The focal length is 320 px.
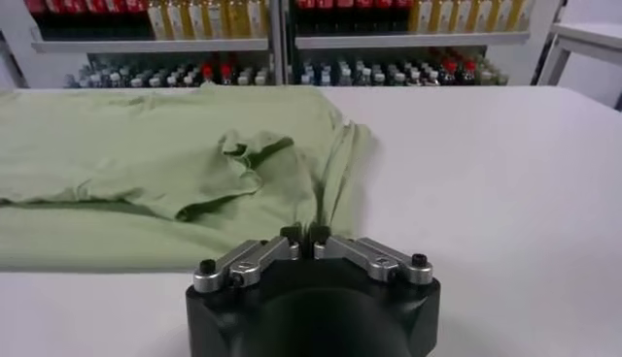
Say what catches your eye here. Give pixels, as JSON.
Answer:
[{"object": "cloth", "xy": [147, 165]}]

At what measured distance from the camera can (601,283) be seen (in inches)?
7.63

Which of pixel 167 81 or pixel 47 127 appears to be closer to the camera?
pixel 47 127

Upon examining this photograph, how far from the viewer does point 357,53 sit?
1.416 m

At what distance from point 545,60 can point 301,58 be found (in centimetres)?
91.7

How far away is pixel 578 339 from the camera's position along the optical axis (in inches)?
6.52

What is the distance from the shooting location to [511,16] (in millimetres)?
1157

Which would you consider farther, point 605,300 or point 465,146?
point 465,146

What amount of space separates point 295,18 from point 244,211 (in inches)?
41.74

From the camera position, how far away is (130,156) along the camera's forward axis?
339mm

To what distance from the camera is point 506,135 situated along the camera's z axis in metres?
0.357

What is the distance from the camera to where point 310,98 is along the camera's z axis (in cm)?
45.5

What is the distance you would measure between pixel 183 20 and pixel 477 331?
1.313 metres

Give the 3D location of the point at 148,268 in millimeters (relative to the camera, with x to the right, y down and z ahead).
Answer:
(-129, 66, 248)

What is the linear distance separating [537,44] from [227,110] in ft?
4.465

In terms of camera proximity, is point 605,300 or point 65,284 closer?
point 605,300

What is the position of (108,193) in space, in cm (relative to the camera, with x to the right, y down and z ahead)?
(-18.1, 1.0, 28.2)

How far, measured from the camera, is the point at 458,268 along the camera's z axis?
8.03 inches
